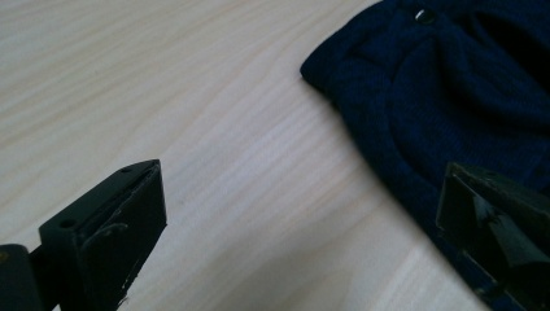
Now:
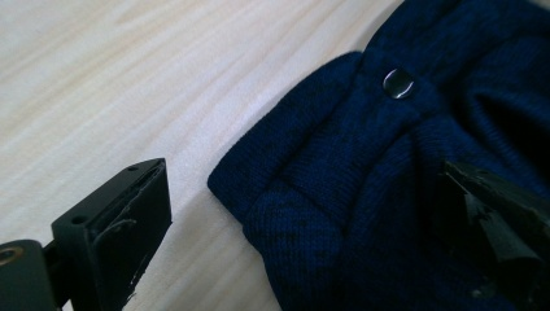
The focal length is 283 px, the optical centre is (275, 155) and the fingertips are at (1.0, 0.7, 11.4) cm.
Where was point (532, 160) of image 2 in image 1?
[518, 58]
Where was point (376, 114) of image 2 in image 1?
[410, 28]
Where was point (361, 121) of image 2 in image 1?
[401, 28]
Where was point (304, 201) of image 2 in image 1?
[366, 62]
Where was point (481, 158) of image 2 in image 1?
[480, 50]
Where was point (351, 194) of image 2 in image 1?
[396, 61]
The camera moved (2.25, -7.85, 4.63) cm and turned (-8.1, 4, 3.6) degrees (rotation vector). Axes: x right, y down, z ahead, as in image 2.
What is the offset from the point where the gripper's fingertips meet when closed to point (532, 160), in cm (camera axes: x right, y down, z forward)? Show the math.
Match in image 1: (518, 58)
Lens distortion: small
Corrected for the turn = (518, 58) rotated by (8.1, -4, -3.6) degrees = (492, 3)
Parallax in y = 3 - 160 = -157 px
Pixels from centre = 3 - 155 = -152 px
Depth = (focal length × move down - pixels from centre × move ahead) / parallax = (283 × (-7.85) - (-152) × 4.63) / (-157) = (-2221.55 - (-703.76)) / (-157) = -1517.79 / (-157) = 9.7 cm
Right of the camera = (x - centre x) × depth / focal length = (532 - 275) × 9.7 / 283 = 8.8 cm
Down from the camera = (y - centre y) × depth / focal length = (160 - 155) × 9.7 / 283 = 0.2 cm
From the fingertips = (right, down, depth) - fingertips = (8.8, 0.2, 9.7) - (1.0, 0.7, 11.4) = (7.8, -0.5, -1.7) cm
Between the fingers? no
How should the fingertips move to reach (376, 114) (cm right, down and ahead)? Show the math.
Match in image 1: (410, 28)
Lens distortion: small
Corrected for the turn = (410, 28) rotated by (8.1, -4, -3.6) degrees = (386, -27)
Parallax in y = -27 - 114 = -141 px
Pixels from centre = -27 - 155 = -182 px
Depth = (focal length × move down - pixels from centre × move ahead) / parallax = (283 × (-7.85) - (-182) × 4.63) / (-141) = (-2221.55 - (-842.66)) / (-141) = -1378.89 / (-141) = 9.8 cm
Right of the camera = (x - centre x) × depth / focal length = (376 - 275) × 9.8 / 283 = 3.5 cm
Down from the camera = (y - centre y) × depth / focal length = (114 - 155) × 9.8 / 283 = -1.4 cm
From the fingertips = (right, down, depth) - fingertips = (3.5, -1.4, 9.8) - (1.0, 0.7, 11.4) = (2.5, -2.1, -1.6) cm
Between the fingers? no
